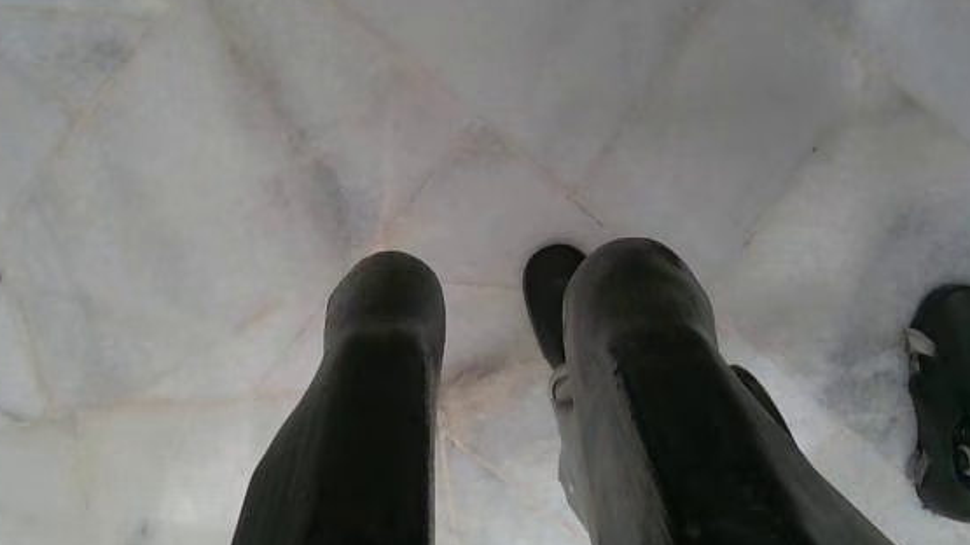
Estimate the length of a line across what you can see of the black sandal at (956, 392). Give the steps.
Real size ~ 18.3 cm
Endpoints: (956, 283), (956, 519)
Apparent size = 519 - 283 = 236 px
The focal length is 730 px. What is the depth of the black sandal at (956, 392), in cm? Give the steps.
Distance from the camera = focal length * real size / apparent size = 730 * 18.3 / 236 = 56.6 cm
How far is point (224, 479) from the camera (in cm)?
66.2
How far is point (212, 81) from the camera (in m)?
0.636
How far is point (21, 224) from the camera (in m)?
0.674
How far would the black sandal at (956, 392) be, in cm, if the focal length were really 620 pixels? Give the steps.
Distance from the camera = focal length * real size / apparent size = 620 * 18.3 / 236 = 48.1 cm
